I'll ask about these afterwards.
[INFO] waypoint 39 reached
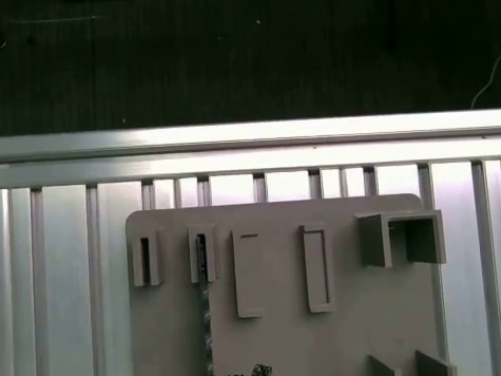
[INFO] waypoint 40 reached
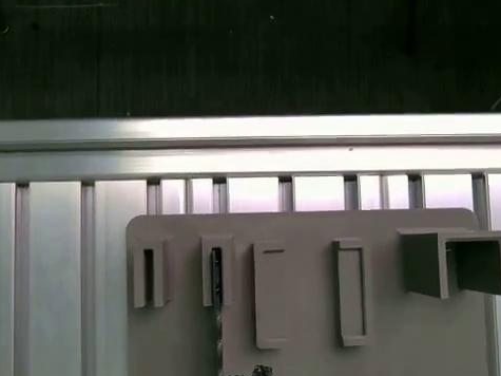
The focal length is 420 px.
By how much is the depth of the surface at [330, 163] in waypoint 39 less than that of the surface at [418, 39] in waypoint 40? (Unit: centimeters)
86.7 cm
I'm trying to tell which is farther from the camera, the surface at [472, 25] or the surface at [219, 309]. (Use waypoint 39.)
the surface at [472, 25]
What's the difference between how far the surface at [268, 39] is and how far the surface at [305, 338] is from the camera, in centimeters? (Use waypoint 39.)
approximately 89.6 cm
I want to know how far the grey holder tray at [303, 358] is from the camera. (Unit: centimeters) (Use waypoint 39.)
approximately 28.0 cm
